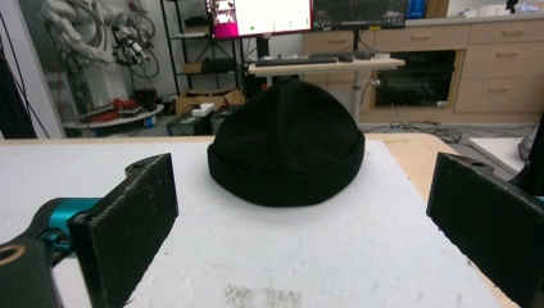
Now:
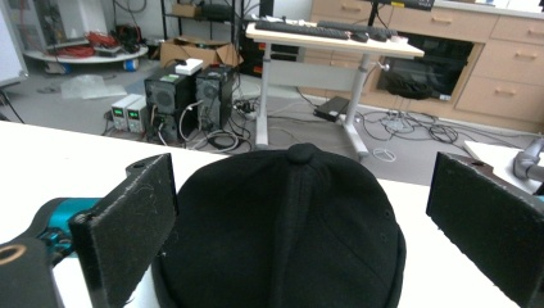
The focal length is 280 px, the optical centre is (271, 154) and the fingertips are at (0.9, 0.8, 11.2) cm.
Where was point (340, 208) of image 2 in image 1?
[316, 113]
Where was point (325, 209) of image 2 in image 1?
[306, 112]
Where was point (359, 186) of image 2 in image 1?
[327, 100]
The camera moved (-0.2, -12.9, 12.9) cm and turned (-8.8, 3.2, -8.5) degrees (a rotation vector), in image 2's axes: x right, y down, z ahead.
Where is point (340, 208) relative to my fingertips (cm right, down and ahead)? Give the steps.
Match in image 1: (316, 113)
Lens distortion: small
With the camera's turn undone = (316, 113) rotated by (8.8, -3.2, 8.5) degrees = (310, 75)
Shift in y = 75 - 208 = -133 px
Pixels from centre = 75 - 154 = -79 px
Depth = (focal length × move down - pixels from centre × move ahead) / shift = (280 × (-12.9) - (-79) × 12.9) / (-133) = (-3612 - (-1019.1)) / (-133) = -2592.9 / (-133) = 19.5 cm
Right of the camera = (x - centre x) × depth / focal length = (340 - 271) × 19.5 / 280 = 4.8 cm
Down from the camera = (y - centre y) × depth / focal length = (208 - 154) × 19.5 / 280 = 3.8 cm
From the fingertips = (right, down, depth) - fingertips = (4.8, 3.8, 19.5) - (0.9, 0.8, 11.2) = (3.9, 3.0, 8.3) cm
Between the fingers? no
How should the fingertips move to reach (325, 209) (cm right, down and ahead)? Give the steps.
Match in image 1: (306, 112)
Lens distortion: small
With the camera's turn undone = (306, 112) rotated by (8.8, -3.2, 8.5) degrees = (300, 72)
Shift in y = 72 - 209 = -137 px
Pixels from centre = 72 - 154 = -82 px
Depth = (focal length × move down - pixels from centre × move ahead) / shift = (280 × (-12.9) - (-82) × 12.9) / (-137) = (-3612 - (-1057.8)) / (-137) = -2554.2 / (-137) = 18.6 cm
Right of the camera = (x - centre x) × depth / focal length = (325 - 271) × 18.6 / 280 = 3.6 cm
Down from the camera = (y - centre y) × depth / focal length = (209 - 154) × 18.6 / 280 = 3.7 cm
From the fingertips = (right, down, depth) - fingertips = (3.6, 3.7, 18.6) - (0.9, 0.8, 11.2) = (2.7, 2.9, 7.4) cm
Between the fingers? no
